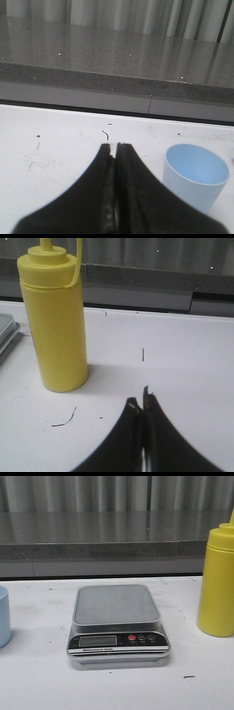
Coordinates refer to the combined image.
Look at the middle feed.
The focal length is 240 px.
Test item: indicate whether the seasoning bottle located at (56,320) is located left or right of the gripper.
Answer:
Left
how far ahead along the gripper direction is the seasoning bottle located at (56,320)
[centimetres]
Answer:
15.2 centimeters
